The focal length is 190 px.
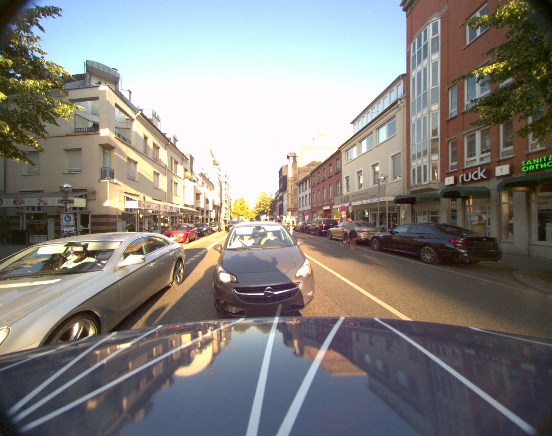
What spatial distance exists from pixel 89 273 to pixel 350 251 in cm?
955

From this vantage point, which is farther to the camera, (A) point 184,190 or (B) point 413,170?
(A) point 184,190

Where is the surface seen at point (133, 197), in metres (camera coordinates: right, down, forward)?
(-11.33, -1.78, 15.30)

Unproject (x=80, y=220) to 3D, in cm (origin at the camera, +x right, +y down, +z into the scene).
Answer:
(-1344, 2, 1326)

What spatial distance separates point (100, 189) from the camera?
41.7 ft

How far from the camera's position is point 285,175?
63.9 m

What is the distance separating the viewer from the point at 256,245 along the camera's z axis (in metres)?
5.69

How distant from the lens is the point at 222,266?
3135 mm

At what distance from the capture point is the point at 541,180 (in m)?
6.17

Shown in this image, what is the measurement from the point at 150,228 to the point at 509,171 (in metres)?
24.1

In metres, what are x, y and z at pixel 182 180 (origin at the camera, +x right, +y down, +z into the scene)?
(-12.89, -5.33, 26.36)

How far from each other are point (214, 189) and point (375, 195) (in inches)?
1679

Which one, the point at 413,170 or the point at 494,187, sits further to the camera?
the point at 413,170

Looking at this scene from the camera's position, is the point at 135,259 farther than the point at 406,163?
No

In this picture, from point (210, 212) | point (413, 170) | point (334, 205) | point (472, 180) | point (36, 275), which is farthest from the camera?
point (210, 212)

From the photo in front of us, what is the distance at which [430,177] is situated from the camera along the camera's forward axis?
11.1m

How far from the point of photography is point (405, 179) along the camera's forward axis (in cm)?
1342

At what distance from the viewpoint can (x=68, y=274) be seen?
10.7ft

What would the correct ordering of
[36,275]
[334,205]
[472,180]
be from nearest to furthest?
[36,275] < [472,180] < [334,205]

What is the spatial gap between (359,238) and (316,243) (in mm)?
4013

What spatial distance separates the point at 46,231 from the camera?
552 inches

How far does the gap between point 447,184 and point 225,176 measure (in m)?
59.7

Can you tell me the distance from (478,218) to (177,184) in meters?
28.3
